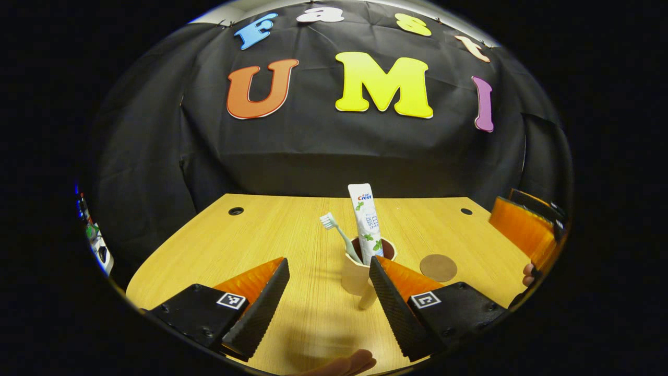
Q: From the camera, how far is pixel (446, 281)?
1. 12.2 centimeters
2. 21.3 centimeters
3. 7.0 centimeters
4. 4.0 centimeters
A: 2
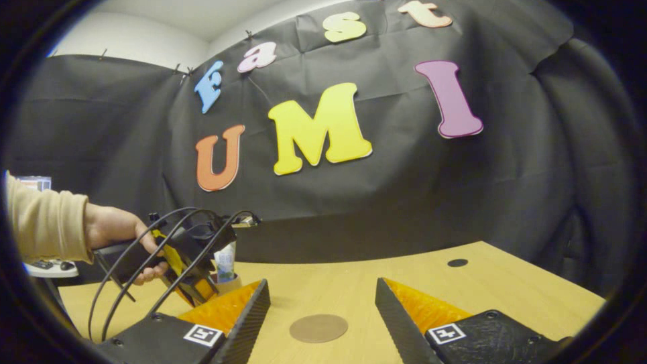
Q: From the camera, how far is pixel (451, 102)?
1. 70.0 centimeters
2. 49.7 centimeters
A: 2
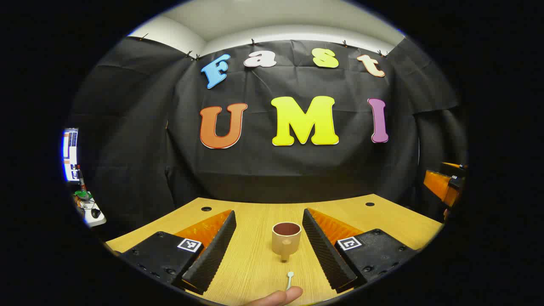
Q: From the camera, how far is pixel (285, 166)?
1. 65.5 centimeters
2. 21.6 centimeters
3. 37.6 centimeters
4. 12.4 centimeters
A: 1
